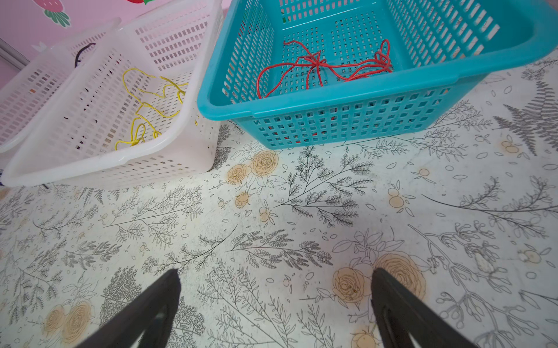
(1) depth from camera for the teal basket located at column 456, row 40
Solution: 7.2in
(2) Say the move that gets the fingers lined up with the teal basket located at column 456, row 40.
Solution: 6.8in to the right and 4.2in up
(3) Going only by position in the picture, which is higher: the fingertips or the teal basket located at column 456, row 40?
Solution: the teal basket located at column 456, row 40
